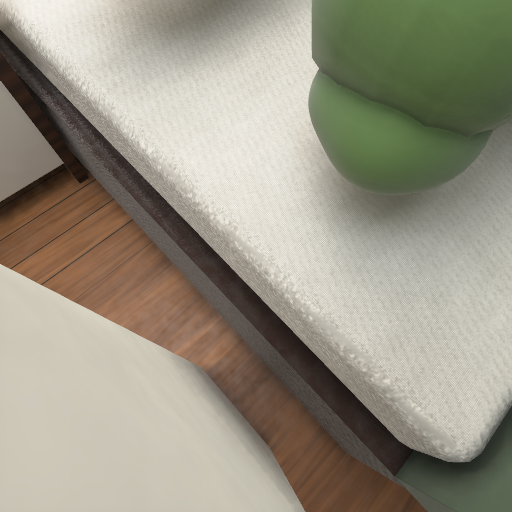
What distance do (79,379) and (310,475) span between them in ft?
3.71

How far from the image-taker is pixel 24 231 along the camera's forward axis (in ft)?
4.18

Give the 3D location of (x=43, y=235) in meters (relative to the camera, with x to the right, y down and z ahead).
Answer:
(-0.833, -0.080, 1.273)

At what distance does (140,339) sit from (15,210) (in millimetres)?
1275

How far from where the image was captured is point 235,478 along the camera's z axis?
10.12 inches

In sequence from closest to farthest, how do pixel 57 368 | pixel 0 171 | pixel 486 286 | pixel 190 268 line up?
pixel 57 368, pixel 486 286, pixel 190 268, pixel 0 171

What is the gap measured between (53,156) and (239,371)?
103.0 centimetres

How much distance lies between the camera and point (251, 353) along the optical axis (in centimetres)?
115.8

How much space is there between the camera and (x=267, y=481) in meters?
0.40

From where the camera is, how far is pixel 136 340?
34.8cm

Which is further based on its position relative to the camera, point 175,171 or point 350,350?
point 175,171

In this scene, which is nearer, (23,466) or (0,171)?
(23,466)

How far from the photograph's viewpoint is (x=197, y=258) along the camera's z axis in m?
0.85

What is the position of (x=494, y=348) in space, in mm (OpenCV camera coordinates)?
(427, 165, 581)

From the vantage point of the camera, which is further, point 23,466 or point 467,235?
point 467,235

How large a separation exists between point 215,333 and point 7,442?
113.0 cm

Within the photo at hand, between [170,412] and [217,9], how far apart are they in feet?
3.30

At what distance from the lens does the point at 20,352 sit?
0.366 feet

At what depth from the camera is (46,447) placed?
0.09 metres

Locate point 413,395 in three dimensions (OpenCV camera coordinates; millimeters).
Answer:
(266, 235, 547)

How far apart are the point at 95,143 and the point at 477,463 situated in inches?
46.04

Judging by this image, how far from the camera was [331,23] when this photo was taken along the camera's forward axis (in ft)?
1.32

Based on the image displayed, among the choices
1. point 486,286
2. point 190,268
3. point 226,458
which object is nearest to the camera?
point 226,458
